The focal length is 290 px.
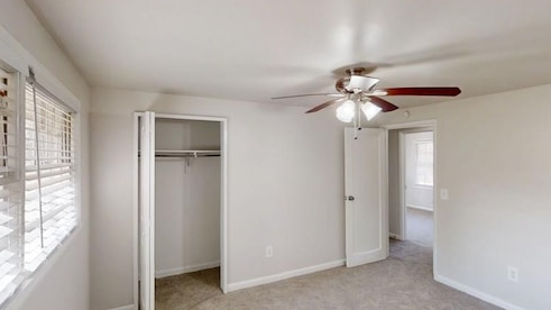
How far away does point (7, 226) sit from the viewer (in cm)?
111

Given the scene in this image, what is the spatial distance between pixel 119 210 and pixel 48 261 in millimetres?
1349

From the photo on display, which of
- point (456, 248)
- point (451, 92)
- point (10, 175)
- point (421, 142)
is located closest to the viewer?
point (10, 175)

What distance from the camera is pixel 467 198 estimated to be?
348 cm

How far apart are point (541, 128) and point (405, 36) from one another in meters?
2.21

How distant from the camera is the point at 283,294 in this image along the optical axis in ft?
10.9

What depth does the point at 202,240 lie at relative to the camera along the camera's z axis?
13.1 feet

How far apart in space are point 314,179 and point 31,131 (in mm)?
3153

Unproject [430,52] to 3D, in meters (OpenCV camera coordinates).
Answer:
(0.99, -0.66, 1.94)

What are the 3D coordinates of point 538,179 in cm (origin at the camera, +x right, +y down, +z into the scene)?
(250, 23, 293)

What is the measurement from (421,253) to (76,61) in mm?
5163

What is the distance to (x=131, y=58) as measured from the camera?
1978 millimetres

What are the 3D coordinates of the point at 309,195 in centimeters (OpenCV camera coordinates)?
(44, 55, 396)

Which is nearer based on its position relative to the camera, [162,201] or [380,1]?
[380,1]

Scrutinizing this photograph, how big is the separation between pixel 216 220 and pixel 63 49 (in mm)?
2832

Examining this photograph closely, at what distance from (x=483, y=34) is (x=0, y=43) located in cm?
223

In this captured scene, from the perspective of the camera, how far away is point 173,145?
377cm

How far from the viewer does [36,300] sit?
4.35ft

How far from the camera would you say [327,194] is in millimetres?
4100

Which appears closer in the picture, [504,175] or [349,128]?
[504,175]

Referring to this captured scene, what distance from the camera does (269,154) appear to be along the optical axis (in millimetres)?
3667

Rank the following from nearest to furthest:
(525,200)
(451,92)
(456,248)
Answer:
(451,92) → (525,200) → (456,248)

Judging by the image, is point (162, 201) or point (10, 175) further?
point (162, 201)
